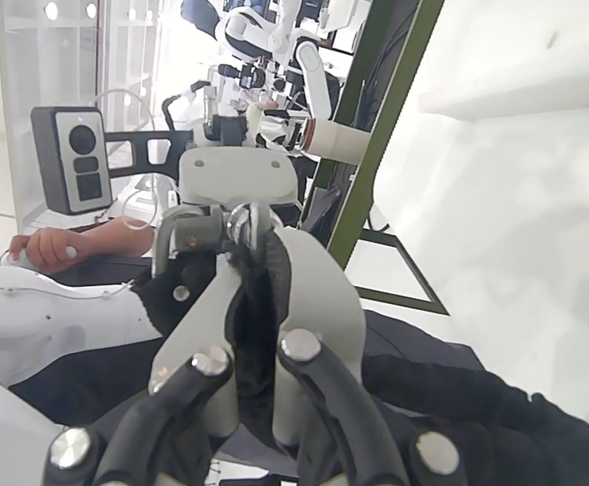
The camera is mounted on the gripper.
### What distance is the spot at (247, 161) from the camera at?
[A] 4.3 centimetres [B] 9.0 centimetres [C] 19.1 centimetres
C

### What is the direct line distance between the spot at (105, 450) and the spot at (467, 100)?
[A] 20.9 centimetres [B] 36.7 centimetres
B

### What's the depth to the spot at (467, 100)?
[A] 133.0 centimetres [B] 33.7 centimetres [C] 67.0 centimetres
B

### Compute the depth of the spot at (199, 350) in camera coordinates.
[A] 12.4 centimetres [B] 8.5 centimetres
B

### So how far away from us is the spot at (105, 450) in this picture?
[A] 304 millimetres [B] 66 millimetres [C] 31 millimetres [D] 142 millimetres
B

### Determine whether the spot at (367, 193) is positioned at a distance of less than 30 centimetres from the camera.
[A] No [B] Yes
A

